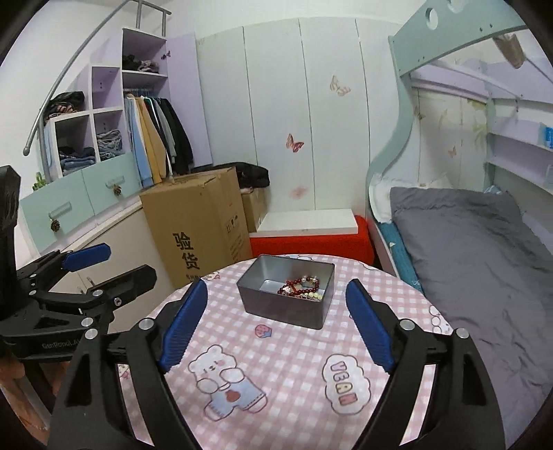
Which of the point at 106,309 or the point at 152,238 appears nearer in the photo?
the point at 106,309

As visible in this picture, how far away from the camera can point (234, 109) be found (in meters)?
1.319

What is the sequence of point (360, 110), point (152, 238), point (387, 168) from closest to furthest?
1. point (152, 238)
2. point (360, 110)
3. point (387, 168)

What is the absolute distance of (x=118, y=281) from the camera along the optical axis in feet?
0.341

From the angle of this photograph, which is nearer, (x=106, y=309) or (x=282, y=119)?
(x=106, y=309)

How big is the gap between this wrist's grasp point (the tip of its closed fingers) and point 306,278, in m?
0.268

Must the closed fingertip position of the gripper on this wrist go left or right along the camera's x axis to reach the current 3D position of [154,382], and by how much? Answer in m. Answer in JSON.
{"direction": "left", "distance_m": 0.038}

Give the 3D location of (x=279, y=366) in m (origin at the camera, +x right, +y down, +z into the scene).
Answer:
(0.006, 0.197, 0.252)

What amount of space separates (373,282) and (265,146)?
49.16 inches

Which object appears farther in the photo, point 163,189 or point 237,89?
point 237,89

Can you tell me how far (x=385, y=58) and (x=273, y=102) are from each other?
85.5cm

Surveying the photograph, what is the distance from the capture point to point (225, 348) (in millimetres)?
288

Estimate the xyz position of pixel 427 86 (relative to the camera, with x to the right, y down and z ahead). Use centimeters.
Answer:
(103.1, -94.4, 93.8)

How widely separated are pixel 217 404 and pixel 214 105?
1.609 metres

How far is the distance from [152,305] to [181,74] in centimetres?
155.3

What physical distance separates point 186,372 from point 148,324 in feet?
0.872

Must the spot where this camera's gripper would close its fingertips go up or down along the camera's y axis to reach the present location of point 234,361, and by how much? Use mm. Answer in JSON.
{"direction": "down", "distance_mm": 164}

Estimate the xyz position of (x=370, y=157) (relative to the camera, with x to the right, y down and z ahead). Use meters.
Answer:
(0.643, -0.458, 1.303)

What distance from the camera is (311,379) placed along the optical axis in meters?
0.227

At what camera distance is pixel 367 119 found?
1.189 meters

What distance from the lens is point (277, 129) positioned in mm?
1344

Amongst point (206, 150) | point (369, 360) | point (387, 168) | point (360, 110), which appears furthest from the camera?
point (206, 150)

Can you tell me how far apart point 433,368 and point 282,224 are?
4.042 feet

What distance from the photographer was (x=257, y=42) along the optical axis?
1067 mm

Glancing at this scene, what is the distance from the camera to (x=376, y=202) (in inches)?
48.97

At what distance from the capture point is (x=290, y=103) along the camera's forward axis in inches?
48.96

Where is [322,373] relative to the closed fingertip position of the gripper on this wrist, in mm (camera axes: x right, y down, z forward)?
(62, 162, 104)
